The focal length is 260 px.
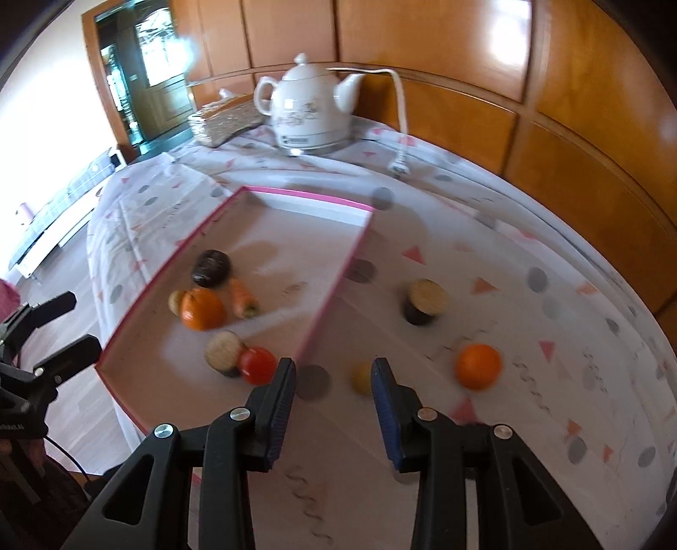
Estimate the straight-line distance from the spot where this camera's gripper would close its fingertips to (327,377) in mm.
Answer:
80

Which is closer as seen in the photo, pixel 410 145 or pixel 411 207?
pixel 411 207

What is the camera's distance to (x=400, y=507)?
0.141 metres

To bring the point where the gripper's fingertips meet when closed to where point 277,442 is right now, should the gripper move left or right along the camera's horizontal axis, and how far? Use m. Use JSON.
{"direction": "left", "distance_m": 0.019}

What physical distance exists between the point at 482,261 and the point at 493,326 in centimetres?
8.5

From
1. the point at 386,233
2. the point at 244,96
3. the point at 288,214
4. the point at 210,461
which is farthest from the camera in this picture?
the point at 244,96

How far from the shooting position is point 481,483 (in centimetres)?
5.4

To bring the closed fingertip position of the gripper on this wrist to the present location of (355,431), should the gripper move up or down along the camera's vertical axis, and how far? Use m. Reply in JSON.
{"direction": "down", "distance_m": 0.067}

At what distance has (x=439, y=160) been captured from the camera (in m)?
0.374

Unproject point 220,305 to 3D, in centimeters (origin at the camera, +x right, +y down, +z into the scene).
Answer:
(-10.3, 0.9, 22.2)

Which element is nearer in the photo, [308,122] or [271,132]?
[308,122]

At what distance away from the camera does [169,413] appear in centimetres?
18.1

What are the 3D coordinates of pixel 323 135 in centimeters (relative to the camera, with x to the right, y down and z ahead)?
(-1.7, -28.3, 40.0)

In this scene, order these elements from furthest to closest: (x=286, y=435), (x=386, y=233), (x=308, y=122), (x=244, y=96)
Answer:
(x=244, y=96) → (x=308, y=122) → (x=386, y=233) → (x=286, y=435)

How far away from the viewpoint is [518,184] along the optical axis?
313 millimetres

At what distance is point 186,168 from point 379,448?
2.029 feet

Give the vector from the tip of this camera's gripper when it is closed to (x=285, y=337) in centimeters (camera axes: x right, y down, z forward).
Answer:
(-4.2, 0.0, 9.1)

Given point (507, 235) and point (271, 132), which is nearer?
point (507, 235)

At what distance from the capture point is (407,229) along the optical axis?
0.969ft

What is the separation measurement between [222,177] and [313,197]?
230 mm

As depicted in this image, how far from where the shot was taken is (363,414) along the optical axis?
18.6 centimetres

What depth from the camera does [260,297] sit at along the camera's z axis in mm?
247

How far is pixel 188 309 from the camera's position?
8.08 inches

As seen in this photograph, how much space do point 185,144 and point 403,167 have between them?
65.8 centimetres

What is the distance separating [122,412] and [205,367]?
0.128m

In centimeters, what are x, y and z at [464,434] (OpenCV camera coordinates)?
(4.3, 4.5, 6.8)

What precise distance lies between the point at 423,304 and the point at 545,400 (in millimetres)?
165
